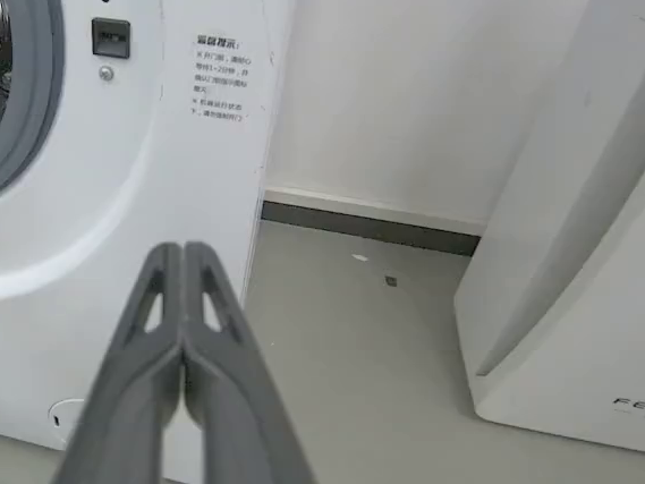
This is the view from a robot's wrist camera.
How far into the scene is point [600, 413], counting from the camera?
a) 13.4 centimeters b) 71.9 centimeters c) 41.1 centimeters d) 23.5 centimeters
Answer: b
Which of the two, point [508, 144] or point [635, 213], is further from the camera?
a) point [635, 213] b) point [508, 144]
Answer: b
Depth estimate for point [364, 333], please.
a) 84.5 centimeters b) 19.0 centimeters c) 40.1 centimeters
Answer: a
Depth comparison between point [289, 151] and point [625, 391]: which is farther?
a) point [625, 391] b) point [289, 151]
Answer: b
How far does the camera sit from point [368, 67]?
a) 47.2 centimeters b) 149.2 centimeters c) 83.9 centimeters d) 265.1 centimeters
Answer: c
